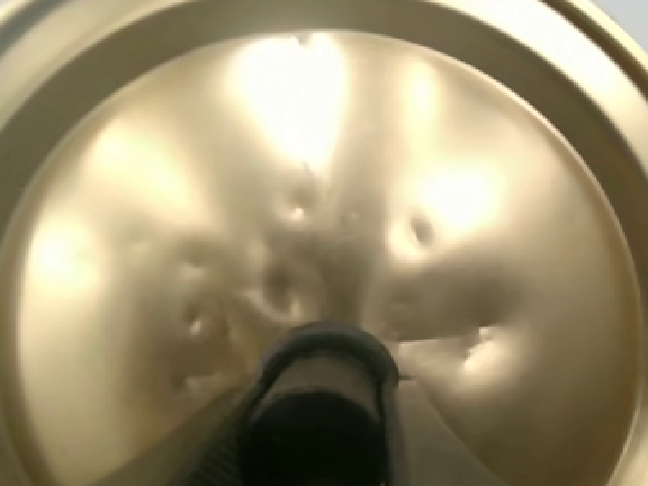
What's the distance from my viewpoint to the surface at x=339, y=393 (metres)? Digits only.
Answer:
0.107
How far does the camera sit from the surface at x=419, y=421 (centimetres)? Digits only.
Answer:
10.2
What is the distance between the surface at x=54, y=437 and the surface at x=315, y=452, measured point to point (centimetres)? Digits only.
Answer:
7.2
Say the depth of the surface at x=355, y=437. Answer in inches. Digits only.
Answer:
4.2
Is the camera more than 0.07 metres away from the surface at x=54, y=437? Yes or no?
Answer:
yes
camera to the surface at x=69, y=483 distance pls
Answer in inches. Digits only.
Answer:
5.8
